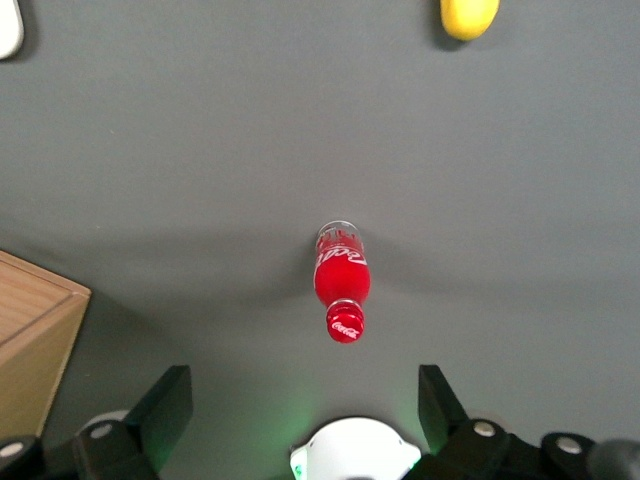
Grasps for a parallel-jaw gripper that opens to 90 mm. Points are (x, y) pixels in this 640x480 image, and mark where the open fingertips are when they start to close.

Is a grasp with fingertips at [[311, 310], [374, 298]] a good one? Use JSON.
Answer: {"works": true}

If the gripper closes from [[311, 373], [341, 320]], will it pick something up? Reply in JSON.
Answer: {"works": false, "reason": "finger_hits_object"}

